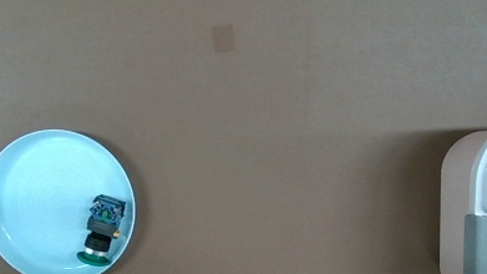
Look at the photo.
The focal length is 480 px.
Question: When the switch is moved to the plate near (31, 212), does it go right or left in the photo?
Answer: Left

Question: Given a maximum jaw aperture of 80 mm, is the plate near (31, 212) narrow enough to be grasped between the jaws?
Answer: No

